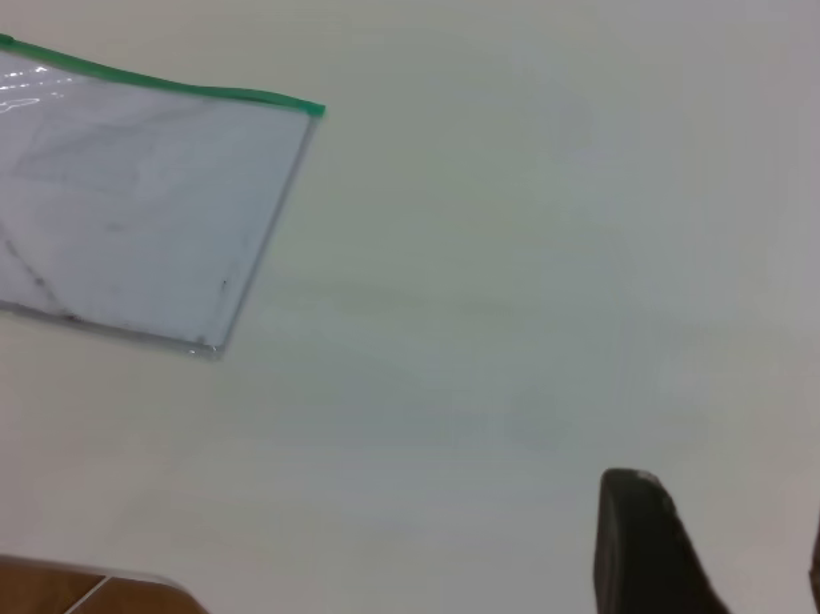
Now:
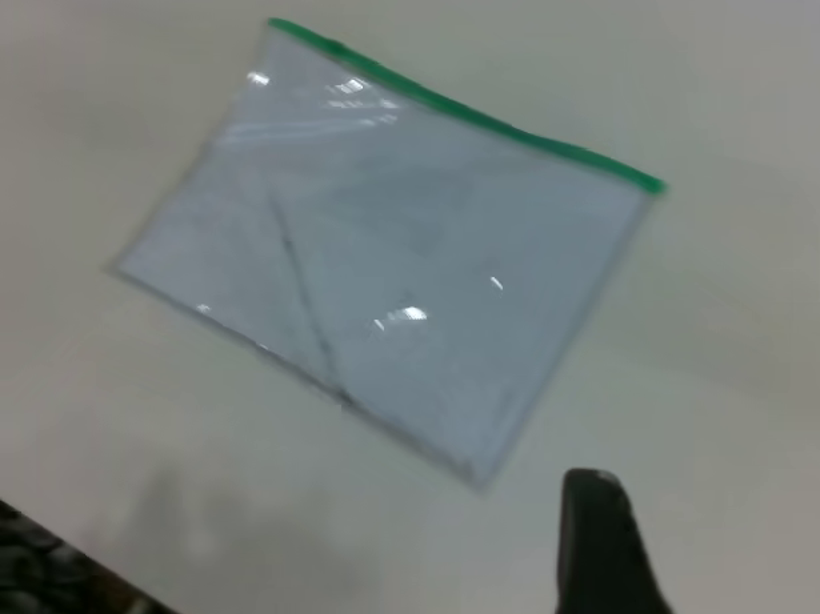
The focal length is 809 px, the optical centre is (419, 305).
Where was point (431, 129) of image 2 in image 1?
[108, 94]
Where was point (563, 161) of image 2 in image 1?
[232, 102]
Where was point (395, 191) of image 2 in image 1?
[84, 146]
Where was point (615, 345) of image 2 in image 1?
[305, 225]
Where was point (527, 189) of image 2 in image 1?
[205, 126]
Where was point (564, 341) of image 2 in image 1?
[263, 231]
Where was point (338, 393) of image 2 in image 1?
[62, 317]
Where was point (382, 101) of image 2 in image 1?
[57, 80]
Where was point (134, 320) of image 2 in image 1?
out of view
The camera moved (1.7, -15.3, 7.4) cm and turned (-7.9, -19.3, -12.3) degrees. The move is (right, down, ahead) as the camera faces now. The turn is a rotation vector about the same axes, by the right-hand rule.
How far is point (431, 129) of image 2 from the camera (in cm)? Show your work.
Same point in image 1: (108, 94)
Lens distortion: small
Corrected for the turn = (108, 94) rotated by (7.9, 19.3, 12.3) degrees = (448, -47)
Shift in y = -47 - 129 = -176 px
Pixels from centre = -47 - 305 = -352 px
Depth = (focal length * move down - pixels from centre * move ahead) / shift = (809 * (-15.3) - (-352) * 7.4) / (-176) = (-12377.7 - (-2604.8)) / (-176) = -9772.9 / (-176) = 55.5 cm
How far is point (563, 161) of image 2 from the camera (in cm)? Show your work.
Same point in image 1: (232, 102)
Lens distortion: small
Corrected for the turn = (232, 102) rotated by (7.9, 19.3, 12.3) degrees = (566, -26)
Shift in y = -26 - 161 = -187 px
Pixels from centre = -26 - 305 = -331 px
Depth = (focal length * move down - pixels from centre * move ahead) / shift = (809 * (-15.3) - (-331) * 7.4) / (-187) = (-12377.7 - (-2449.4)) / (-187) = -9928.3 / (-187) = 53.1 cm
